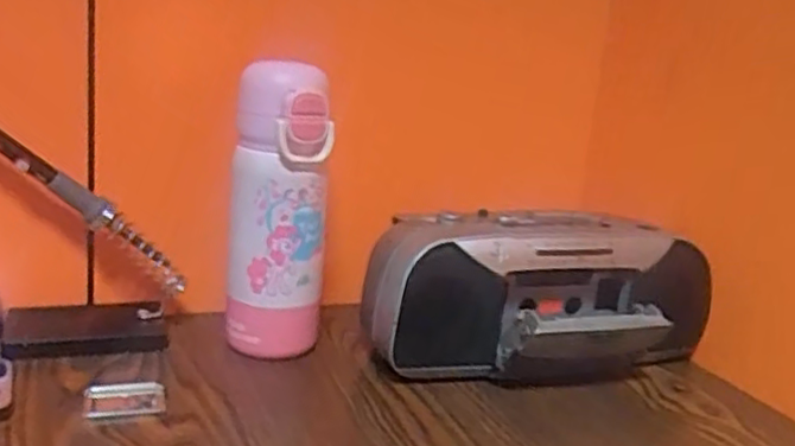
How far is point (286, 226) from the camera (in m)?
0.568
